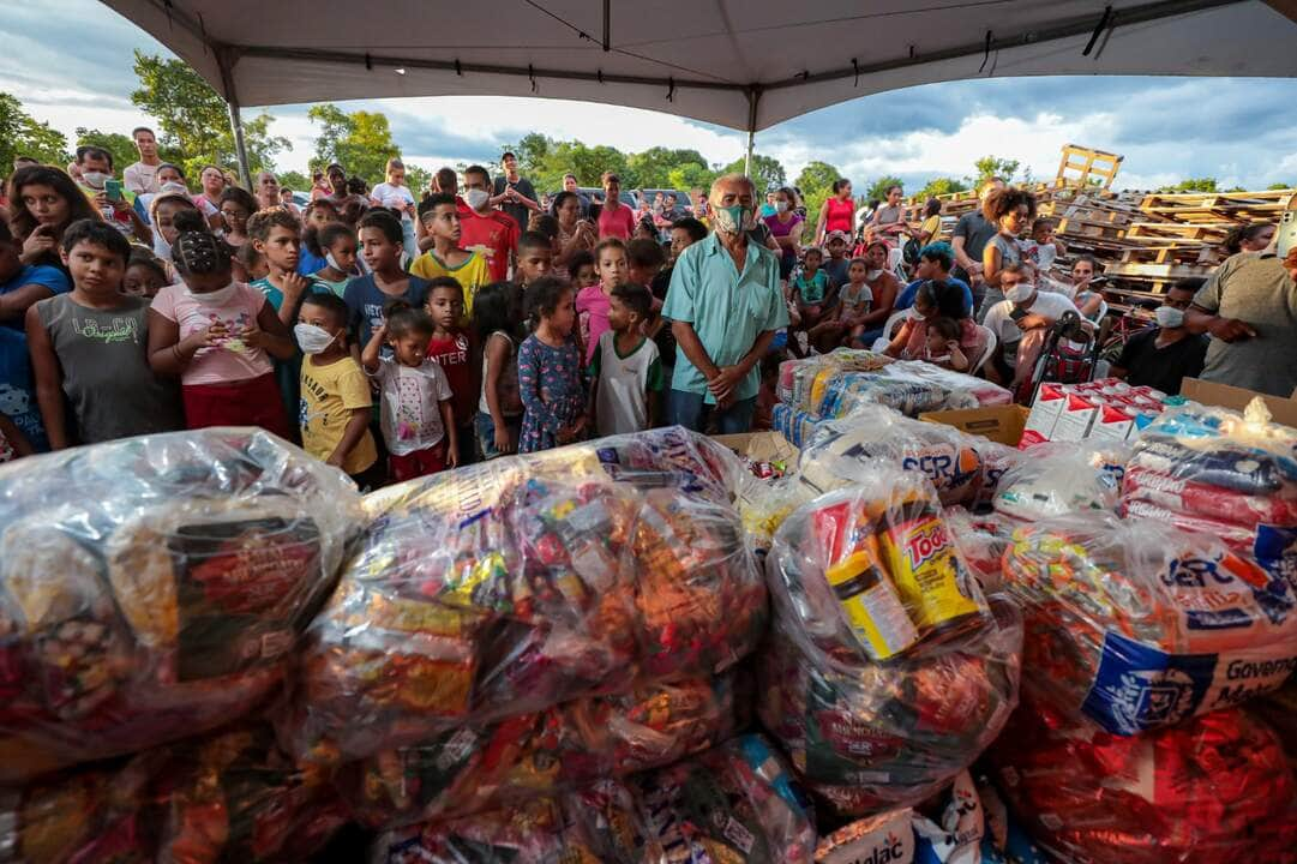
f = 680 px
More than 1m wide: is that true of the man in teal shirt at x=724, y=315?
No.

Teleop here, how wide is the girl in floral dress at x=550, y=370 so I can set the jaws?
Approx. 0.24m.

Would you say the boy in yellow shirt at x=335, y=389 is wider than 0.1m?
Yes.

